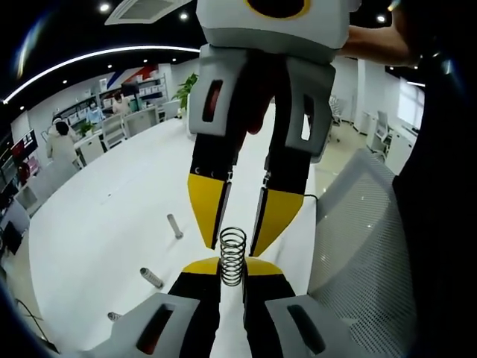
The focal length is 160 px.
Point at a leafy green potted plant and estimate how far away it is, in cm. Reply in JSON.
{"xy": [181, 95], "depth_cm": 71.0}
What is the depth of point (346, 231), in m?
0.222
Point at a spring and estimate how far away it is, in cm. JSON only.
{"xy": [234, 255], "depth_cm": 9.1}
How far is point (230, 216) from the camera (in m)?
0.322
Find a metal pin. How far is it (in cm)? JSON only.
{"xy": [146, 274], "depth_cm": 16.8}
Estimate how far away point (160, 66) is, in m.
4.694
